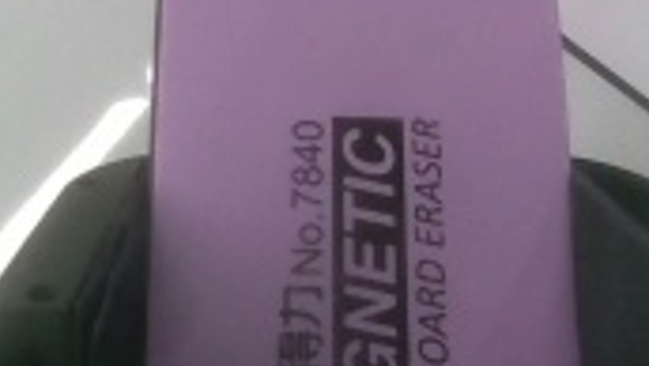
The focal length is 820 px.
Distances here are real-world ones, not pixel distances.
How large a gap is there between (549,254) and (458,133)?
0.017m

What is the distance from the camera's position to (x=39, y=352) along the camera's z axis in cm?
6.7

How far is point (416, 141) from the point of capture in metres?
0.092

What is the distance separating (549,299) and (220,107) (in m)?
0.042

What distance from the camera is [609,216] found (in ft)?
0.274

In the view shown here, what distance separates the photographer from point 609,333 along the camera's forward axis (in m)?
0.084

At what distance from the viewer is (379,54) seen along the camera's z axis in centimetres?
9.3

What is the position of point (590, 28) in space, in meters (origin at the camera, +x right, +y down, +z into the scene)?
(0.124, -0.073, 0.390)

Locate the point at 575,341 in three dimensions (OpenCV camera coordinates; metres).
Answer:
(0.027, 0.017, 0.090)

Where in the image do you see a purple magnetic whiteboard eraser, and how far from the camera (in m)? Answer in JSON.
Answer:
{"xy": [352, 266], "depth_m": 0.089}

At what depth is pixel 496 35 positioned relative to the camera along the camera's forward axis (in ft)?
0.309

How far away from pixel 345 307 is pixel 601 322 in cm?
2.6

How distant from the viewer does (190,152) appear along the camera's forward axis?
0.295ft

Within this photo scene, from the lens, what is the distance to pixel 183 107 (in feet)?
0.297
